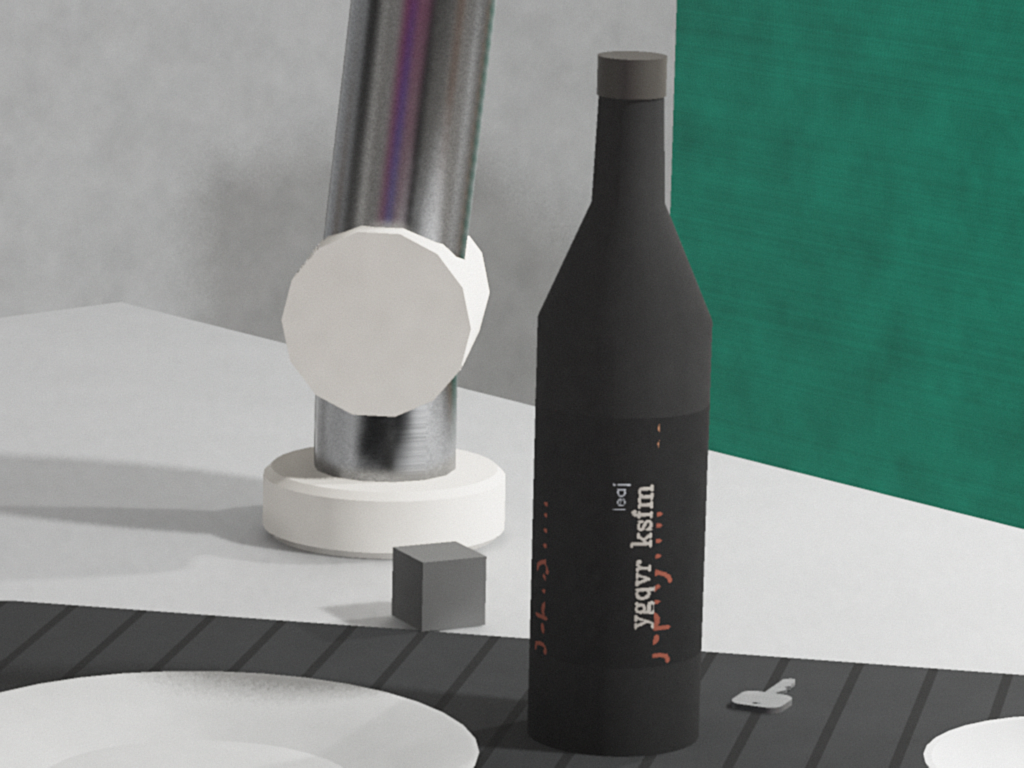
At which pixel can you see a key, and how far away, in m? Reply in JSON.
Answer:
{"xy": [765, 699], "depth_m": 2.013}

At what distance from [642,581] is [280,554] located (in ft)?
1.317

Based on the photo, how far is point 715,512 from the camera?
2.390 metres

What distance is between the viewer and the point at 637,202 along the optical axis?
190.2 centimetres

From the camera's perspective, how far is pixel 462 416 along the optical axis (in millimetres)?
2617

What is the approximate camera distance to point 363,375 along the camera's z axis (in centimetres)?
225.9

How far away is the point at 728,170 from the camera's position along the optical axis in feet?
13.817

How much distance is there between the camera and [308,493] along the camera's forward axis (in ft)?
7.457

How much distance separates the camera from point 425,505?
2.265 meters

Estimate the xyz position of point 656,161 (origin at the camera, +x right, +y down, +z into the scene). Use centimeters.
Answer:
(6.2, -9.5, 190.4)

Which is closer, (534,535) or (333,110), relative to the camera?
(534,535)

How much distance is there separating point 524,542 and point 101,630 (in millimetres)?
284

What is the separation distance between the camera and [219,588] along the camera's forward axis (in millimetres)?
2203

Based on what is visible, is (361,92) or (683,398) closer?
(683,398)

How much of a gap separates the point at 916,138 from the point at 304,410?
1503 millimetres

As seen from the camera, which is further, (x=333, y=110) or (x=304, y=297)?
(x=333, y=110)

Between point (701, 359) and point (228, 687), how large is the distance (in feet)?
0.839

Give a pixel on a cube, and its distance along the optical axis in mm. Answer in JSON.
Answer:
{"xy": [439, 585], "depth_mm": 2128}

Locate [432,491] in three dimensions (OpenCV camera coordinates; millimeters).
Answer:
(-41, 55, 2269)
